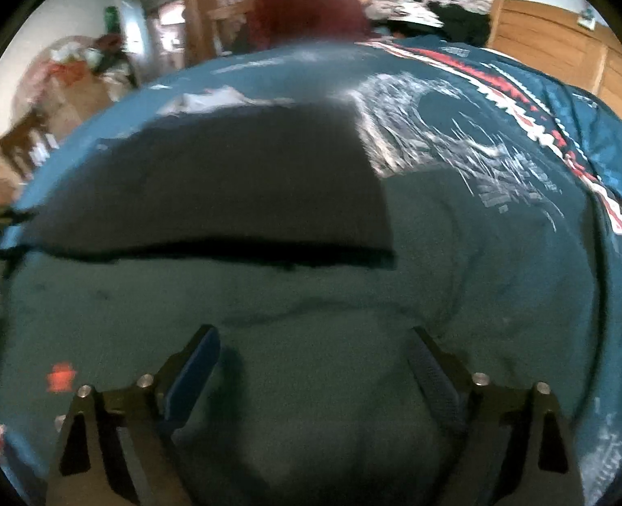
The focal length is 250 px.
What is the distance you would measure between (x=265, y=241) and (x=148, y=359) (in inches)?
4.35

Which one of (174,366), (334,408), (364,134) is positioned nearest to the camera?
(174,366)

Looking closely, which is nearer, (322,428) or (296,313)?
(322,428)

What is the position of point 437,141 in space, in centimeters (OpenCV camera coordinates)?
(13.7, -12.3, 23.1)

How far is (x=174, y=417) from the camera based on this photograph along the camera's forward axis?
5.9 cm

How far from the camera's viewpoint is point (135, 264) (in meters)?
0.163

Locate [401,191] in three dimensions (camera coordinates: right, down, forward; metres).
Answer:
(0.072, -0.049, 0.189)

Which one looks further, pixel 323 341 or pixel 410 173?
pixel 410 173

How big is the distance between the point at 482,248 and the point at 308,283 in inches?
4.91

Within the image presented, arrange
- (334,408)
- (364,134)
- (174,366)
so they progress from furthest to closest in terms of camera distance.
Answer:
(364,134) → (334,408) → (174,366)

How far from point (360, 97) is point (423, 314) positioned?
33.3 cm

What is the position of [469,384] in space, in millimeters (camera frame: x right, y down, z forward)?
(53, 43, 63)

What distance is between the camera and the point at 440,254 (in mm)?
151

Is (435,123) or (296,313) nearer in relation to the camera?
(296,313)

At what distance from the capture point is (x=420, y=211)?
0.174 metres

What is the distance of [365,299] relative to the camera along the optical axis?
0.139 metres

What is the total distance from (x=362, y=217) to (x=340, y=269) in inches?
1.74

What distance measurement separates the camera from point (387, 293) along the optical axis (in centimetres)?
13.9

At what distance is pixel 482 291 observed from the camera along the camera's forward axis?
131 mm

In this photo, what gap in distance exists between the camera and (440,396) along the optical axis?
7.0 cm

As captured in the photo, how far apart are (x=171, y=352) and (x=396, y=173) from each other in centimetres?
21.8

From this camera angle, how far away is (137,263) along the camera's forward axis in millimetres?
163

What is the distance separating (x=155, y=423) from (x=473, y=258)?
0.188 metres
